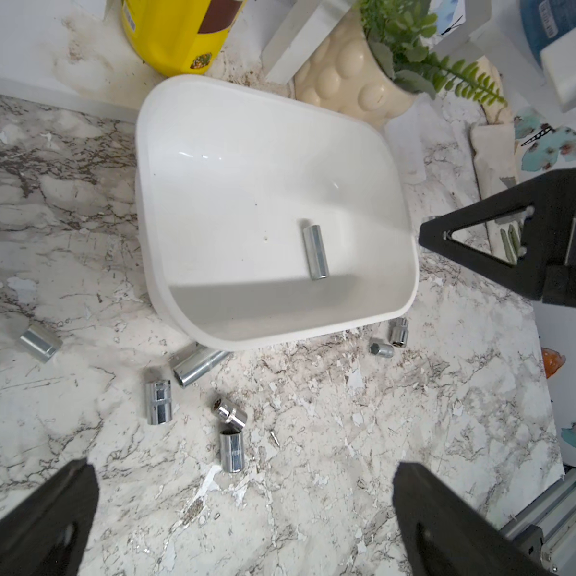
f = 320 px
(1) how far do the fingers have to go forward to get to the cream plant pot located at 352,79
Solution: It's 253 millimeters.
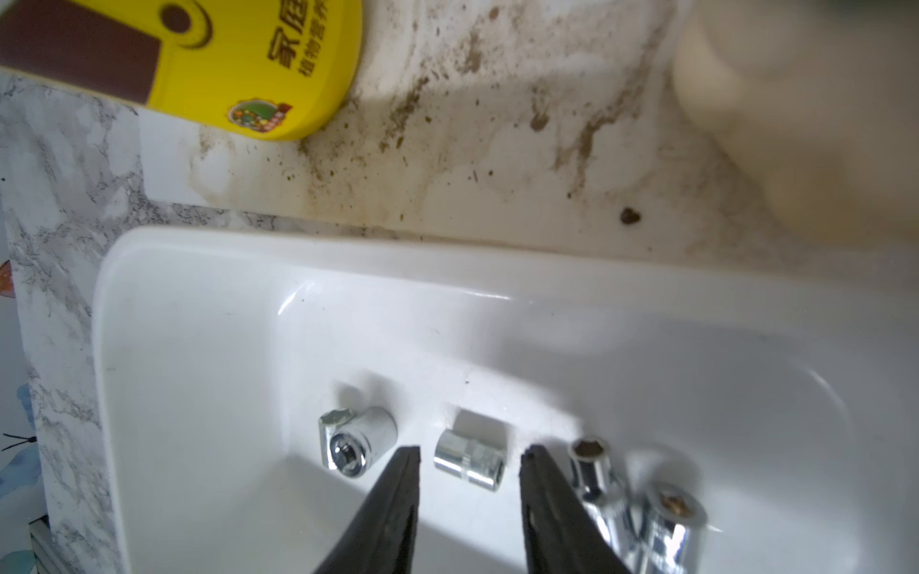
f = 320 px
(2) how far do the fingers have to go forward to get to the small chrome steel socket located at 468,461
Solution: It's 22 millimeters.
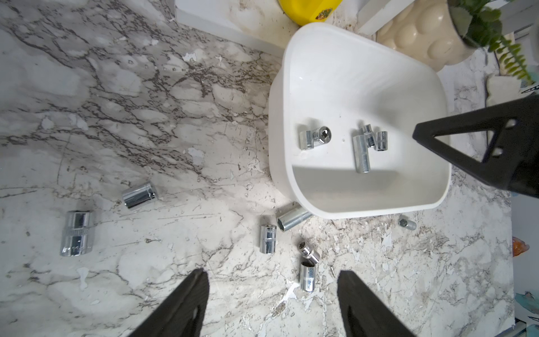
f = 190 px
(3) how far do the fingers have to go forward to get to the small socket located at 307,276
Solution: It's 78 millimeters.
